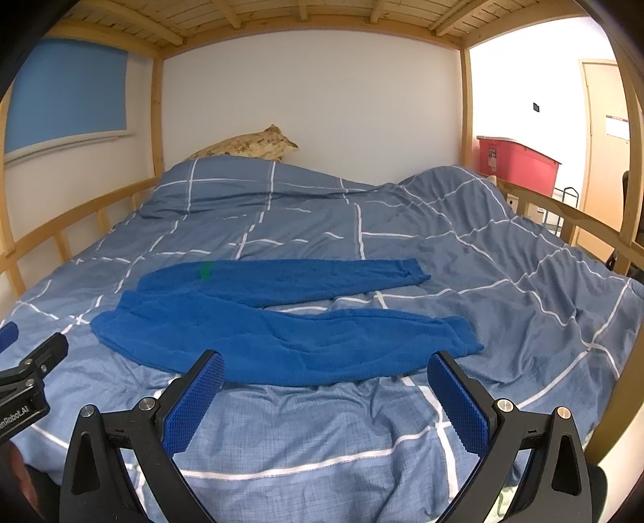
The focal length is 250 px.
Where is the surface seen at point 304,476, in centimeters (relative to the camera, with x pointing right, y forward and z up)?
(-1.9, 16.0, -17.0)

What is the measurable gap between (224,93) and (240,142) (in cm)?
48.7

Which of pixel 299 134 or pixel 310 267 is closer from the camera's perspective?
pixel 310 267

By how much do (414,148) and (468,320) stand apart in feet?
3.91

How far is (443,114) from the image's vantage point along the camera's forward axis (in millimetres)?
1089

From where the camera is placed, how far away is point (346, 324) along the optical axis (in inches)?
13.80

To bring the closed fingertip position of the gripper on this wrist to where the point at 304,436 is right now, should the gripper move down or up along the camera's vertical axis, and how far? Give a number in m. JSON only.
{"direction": "down", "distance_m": 0.114}

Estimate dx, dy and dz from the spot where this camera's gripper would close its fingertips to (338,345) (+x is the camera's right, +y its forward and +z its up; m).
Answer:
(0.015, 0.180, -0.052)

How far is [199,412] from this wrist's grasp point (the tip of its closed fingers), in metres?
0.07

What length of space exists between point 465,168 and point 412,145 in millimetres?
337

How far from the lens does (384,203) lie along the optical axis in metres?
0.90

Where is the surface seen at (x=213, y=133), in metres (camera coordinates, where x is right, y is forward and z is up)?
(-0.633, 1.120, 0.808)

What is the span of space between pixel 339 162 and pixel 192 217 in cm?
81.9

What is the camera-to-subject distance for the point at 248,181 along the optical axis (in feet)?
2.92

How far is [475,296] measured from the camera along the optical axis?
39.7 cm

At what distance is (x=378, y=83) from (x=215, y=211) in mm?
1085

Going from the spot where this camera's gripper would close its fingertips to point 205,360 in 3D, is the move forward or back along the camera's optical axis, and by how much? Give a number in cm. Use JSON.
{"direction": "back", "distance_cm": 3.8}

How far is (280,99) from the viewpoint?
1060 mm

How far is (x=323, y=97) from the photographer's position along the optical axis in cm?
106.4

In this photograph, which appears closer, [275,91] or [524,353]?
[524,353]

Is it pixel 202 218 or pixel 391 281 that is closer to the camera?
pixel 391 281

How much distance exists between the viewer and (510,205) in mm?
850

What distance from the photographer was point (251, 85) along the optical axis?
1.00 m

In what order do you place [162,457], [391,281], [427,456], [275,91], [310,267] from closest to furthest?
[162,457] < [427,456] < [391,281] < [310,267] < [275,91]

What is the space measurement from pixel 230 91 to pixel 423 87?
42.77 inches

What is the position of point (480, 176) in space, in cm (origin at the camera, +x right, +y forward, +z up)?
(72.9, 93.5, 47.4)

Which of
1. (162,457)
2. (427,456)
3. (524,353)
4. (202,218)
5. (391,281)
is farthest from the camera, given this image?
(202,218)
